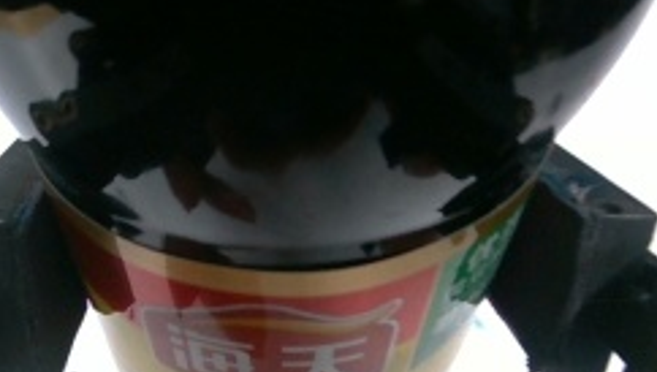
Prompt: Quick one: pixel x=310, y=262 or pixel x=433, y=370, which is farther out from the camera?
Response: That would be pixel x=433, y=370.

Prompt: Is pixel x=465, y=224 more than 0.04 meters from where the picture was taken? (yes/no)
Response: yes

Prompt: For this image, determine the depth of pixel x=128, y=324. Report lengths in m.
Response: Estimated at 0.080 meters.

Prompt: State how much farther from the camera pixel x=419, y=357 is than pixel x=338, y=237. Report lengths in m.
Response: That's about 0.022 meters.

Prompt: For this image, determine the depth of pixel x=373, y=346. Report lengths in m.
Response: Maybe 0.078 meters.

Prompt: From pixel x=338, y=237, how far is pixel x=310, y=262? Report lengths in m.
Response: The distance is about 0.005 meters.

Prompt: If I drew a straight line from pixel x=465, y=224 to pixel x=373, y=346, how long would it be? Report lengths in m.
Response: Around 0.021 meters.

